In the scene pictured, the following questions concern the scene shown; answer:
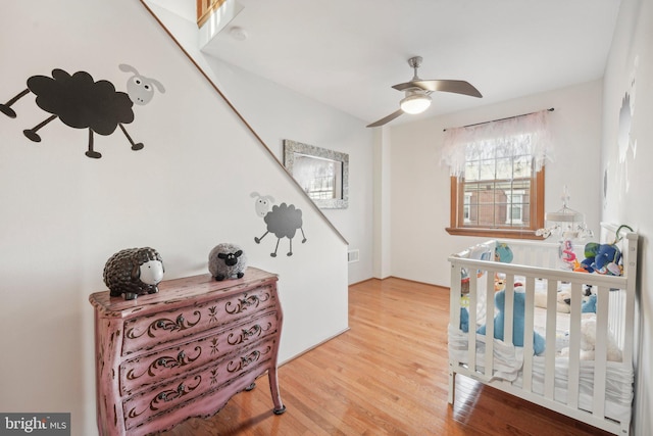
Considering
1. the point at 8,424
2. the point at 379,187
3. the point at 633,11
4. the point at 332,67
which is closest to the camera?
the point at 8,424

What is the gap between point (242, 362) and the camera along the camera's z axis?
4.37ft

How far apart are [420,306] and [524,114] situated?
250 cm

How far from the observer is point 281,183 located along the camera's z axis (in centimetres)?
189

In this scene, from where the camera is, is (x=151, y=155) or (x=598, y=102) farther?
(x=598, y=102)

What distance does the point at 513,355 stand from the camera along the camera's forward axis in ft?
4.53

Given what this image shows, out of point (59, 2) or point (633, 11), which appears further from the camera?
point (633, 11)

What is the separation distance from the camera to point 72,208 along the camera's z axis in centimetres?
112

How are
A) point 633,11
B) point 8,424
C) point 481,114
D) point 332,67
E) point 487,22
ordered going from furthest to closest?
1. point 481,114
2. point 332,67
3. point 487,22
4. point 633,11
5. point 8,424

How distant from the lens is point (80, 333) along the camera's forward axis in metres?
1.15

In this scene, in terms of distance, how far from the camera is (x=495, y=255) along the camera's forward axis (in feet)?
8.19

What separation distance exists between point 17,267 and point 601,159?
4.27 m

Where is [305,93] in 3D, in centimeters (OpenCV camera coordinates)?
(-24, -145, 315)

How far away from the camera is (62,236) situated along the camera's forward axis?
1.10m

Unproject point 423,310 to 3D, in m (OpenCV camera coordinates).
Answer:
(1.06, 1.01, 2.94)

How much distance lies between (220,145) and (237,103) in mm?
1247

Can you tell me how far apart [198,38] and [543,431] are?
3.51 metres

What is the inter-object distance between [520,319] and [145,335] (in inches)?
67.7

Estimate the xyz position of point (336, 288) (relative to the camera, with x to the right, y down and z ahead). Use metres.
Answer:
(0.08, 0.61, 2.36)

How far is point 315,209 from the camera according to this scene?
6.99 ft

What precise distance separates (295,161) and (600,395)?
2872mm

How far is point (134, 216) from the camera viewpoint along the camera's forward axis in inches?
50.3

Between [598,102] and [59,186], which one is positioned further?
[598,102]
